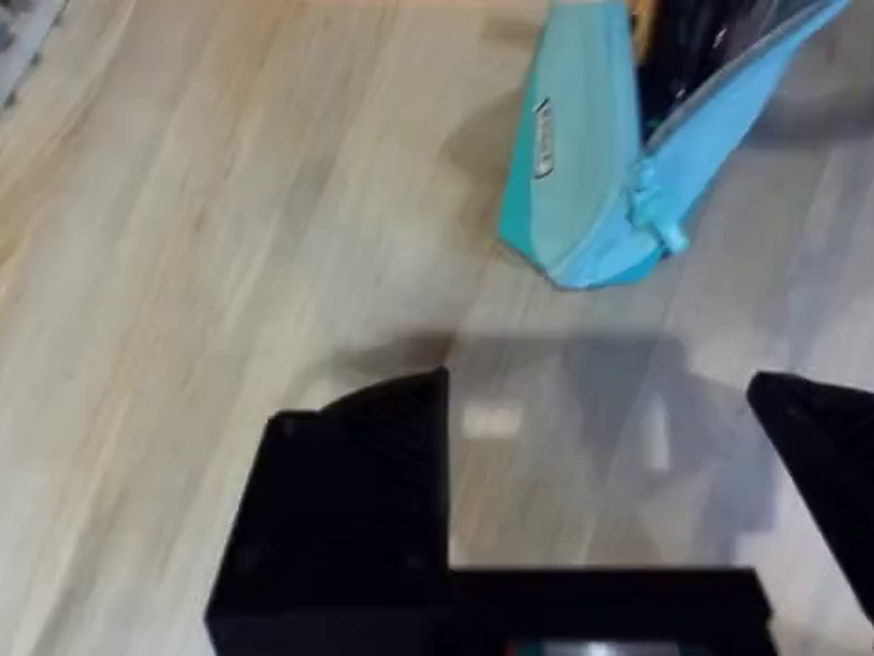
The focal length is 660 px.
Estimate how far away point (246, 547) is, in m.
0.126
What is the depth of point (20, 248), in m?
0.349
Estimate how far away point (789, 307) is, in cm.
31.5
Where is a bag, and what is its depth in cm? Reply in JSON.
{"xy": [605, 188], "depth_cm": 25.1}
